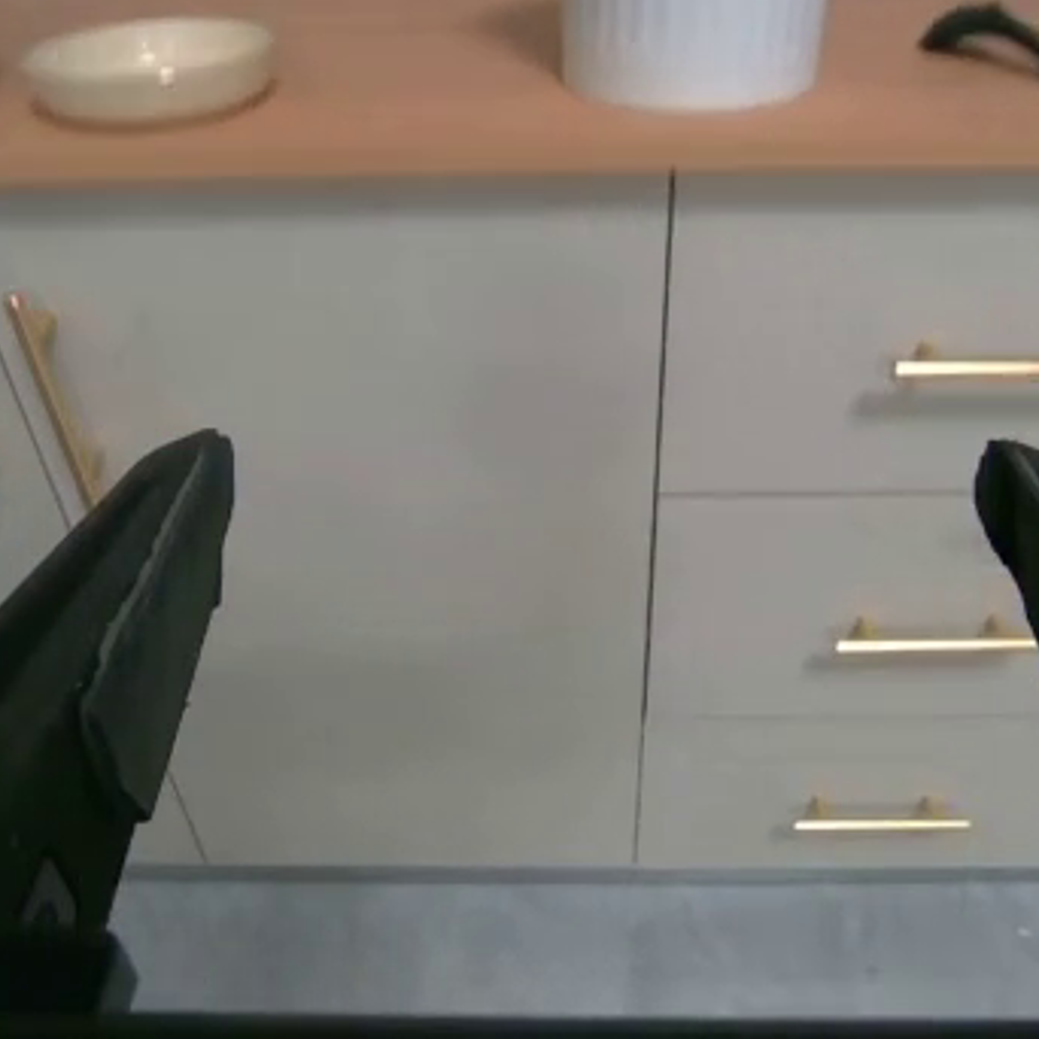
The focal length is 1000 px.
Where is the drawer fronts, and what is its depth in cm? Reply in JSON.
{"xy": [1025, 363], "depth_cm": 55.9}
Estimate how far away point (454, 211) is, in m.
0.506
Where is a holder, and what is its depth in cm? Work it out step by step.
Location: (697, 22)
Edges: (563, 28), (821, 28)
Size in pixels = 821 - 563 = 258 px
Real size: about 13.1 cm
Distance = focal length * real size / size in pixels = 1000 * 13.1 / 258 = 50.8 cm
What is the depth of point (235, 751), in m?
0.797
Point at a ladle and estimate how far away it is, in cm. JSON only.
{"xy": [1031, 47], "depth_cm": 54.7}
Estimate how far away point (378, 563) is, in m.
0.661
